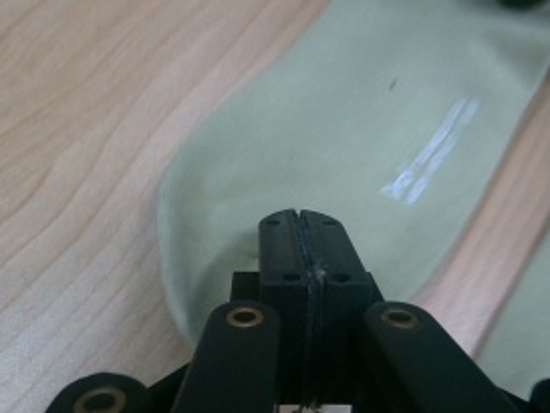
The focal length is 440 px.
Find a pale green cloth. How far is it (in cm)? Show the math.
Location: (363, 135)
Opposite edges: (271, 71), (449, 249)
Size in pixels = √((449 - 271)² + (249 - 71)²) = 252 px
True size ≈ 8.0 cm
Depth = focal length · true size / size in pixels = 440 · 8.0 / 252 = 14.0 cm
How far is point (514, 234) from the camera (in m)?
0.13
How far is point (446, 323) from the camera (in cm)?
11.5
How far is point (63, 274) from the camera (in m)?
0.11
